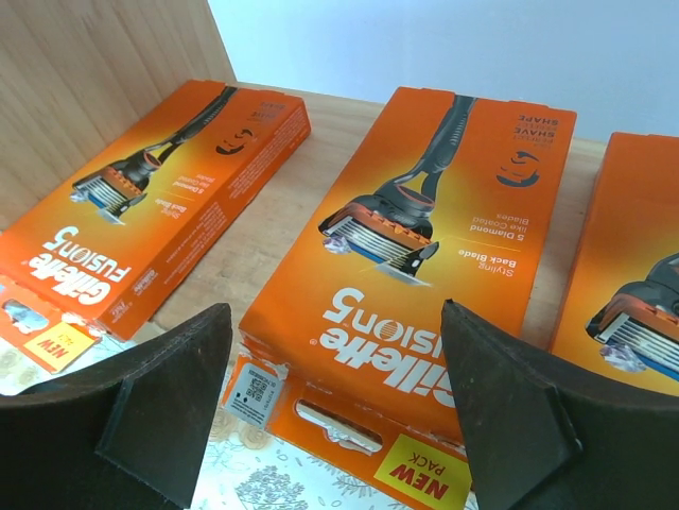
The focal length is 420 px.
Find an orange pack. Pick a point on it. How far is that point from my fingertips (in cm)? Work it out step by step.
Where the fingertips would meet: pixel (335, 313), depth ~ 14.9 cm
Orange pack: pixel (435, 215), depth ~ 18.8 cm
Forward = object depth - fingertip depth = 18.8 - 14.9 = 3.9 cm
Right of the fingertips ~ 4.5 cm
Down from the fingertips ~ -3.9 cm
Total distance = sqrt(forward**2 + right**2 + down**2) = sqrt(3.9**2 + 4.5**2 + (-3.9)**2) = 7.1 cm
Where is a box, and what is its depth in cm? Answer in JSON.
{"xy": [619, 323], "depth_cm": 14.3}
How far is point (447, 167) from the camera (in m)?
0.21
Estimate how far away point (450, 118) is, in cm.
22.9
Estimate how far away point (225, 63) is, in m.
0.32
